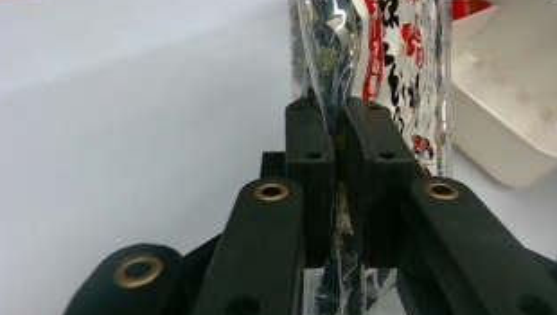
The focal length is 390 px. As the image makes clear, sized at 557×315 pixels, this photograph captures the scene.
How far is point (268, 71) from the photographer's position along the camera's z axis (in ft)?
1.050

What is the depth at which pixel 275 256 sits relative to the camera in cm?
6.1

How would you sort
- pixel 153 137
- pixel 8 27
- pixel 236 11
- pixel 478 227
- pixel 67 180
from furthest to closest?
1. pixel 236 11
2. pixel 8 27
3. pixel 153 137
4. pixel 67 180
5. pixel 478 227

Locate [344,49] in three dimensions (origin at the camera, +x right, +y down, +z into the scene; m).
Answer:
(0.020, -0.032, 0.115)

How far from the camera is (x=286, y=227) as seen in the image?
6.7 cm

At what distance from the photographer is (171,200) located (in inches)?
9.16

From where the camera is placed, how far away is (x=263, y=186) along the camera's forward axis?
0.259 ft

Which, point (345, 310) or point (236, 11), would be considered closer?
point (345, 310)

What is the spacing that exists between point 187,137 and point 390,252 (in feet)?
0.654

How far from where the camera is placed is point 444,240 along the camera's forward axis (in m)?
0.062

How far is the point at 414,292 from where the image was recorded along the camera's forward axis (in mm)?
77

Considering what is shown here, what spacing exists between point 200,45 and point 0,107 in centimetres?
14.3

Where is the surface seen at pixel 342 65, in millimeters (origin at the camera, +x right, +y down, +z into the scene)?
(19, -28, 116)

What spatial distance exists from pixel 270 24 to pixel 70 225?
9.51 inches

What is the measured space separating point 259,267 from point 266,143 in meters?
0.216

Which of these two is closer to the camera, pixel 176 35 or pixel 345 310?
pixel 345 310

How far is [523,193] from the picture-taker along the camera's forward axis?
0.976 ft

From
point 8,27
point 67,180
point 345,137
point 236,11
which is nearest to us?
point 345,137

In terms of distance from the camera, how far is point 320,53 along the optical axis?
0.115 meters

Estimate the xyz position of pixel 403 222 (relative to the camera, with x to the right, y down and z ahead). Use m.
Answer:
(0.026, 0.014, 0.080)

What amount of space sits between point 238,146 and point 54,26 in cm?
17.2

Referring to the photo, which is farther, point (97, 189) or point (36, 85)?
point (36, 85)
